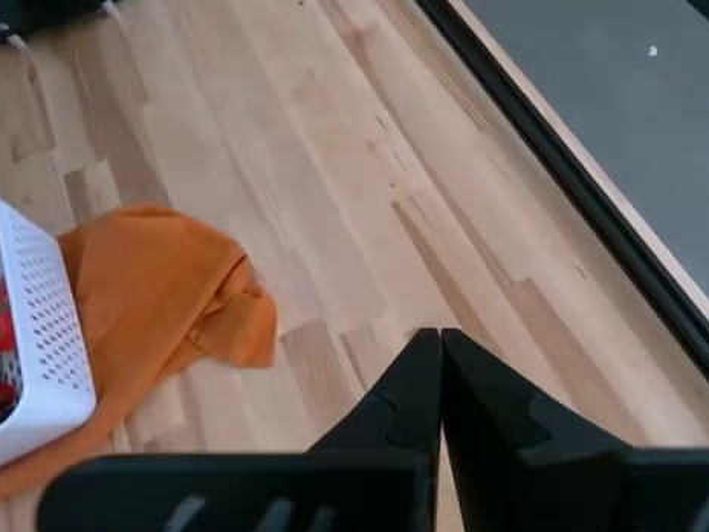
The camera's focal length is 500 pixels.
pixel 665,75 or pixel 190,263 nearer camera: Pixel 190,263.
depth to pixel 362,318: 406 mm.
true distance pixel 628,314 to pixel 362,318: 213 mm.
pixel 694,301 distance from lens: 363 mm.
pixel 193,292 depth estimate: 415 mm.
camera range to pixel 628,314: 377 mm.
